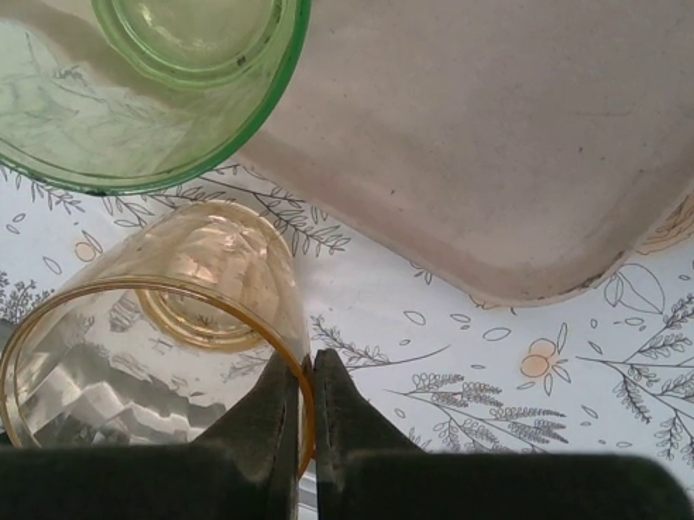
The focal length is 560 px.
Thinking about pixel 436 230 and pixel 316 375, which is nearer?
pixel 316 375

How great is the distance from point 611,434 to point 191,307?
17.4 centimetres

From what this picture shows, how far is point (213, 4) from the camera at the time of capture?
0.158 metres

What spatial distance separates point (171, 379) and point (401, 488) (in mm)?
151

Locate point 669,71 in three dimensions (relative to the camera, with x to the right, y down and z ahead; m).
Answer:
(0.092, -0.054, 0.166)

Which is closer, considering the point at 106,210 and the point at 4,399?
the point at 4,399

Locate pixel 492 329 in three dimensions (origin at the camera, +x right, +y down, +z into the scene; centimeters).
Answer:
(5.3, 2.6, 20.5)

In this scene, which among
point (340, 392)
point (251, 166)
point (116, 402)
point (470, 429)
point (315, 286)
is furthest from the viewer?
point (470, 429)

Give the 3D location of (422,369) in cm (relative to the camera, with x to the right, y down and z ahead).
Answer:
(2.9, 4.2, 21.3)

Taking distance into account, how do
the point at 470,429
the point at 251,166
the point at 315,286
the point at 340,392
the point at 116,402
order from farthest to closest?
1. the point at 470,429
2. the point at 315,286
3. the point at 251,166
4. the point at 116,402
5. the point at 340,392

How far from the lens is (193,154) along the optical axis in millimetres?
98

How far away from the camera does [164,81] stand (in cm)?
16.4

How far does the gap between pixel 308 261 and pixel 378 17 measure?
0.080 metres

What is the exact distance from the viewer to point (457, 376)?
21.4cm

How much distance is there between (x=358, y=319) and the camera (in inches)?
8.01

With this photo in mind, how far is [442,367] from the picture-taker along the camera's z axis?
0.212 m

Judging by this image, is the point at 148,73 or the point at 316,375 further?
the point at 148,73

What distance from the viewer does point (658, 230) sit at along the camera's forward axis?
0.621 feet

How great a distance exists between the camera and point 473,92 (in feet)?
0.551

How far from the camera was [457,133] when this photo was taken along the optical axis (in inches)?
6.82

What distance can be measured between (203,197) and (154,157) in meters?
0.085

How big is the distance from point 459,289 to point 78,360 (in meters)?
0.125

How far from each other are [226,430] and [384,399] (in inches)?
5.51
